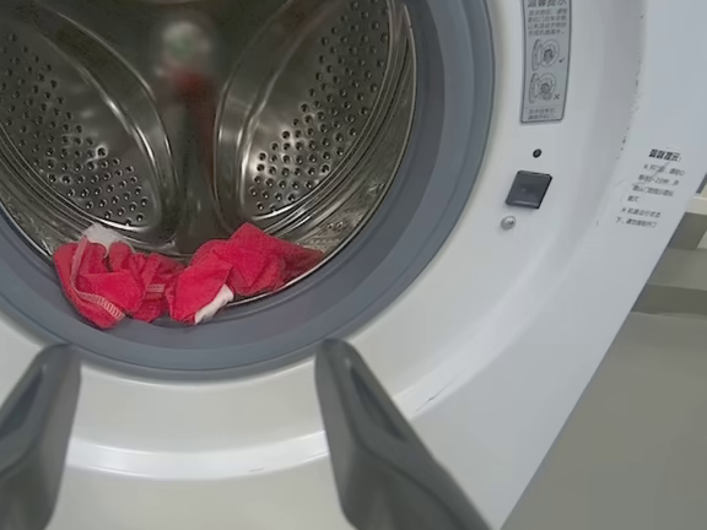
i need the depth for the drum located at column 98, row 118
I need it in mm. 650 millimeters
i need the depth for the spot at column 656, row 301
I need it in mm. 1558 millimeters
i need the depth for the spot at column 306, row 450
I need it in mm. 448 millimeters
